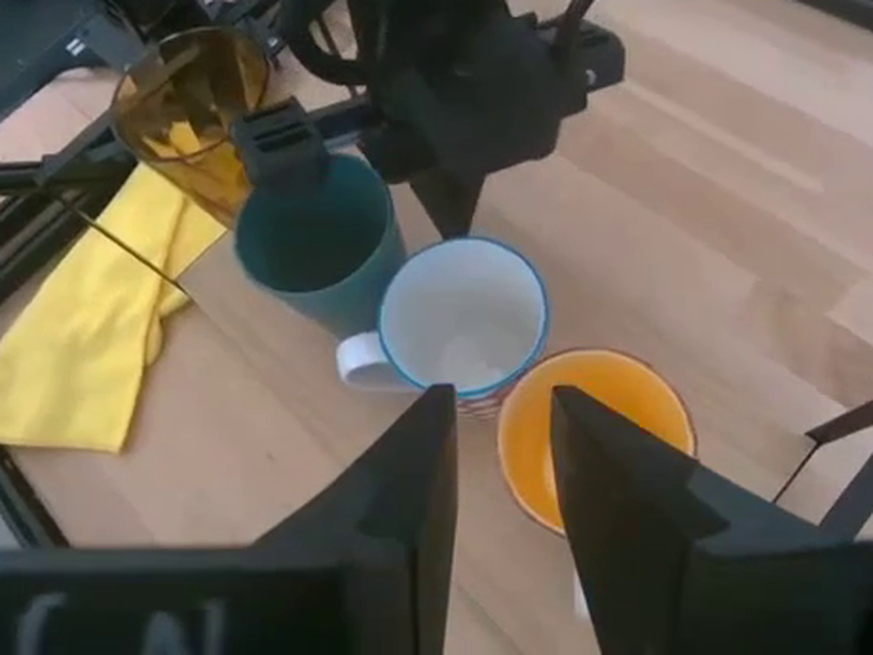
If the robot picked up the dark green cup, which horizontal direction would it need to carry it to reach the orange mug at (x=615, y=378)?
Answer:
right
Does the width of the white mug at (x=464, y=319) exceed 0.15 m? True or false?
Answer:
false
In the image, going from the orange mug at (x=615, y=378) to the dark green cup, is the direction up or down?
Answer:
up
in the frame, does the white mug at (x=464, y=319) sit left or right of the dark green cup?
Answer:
right
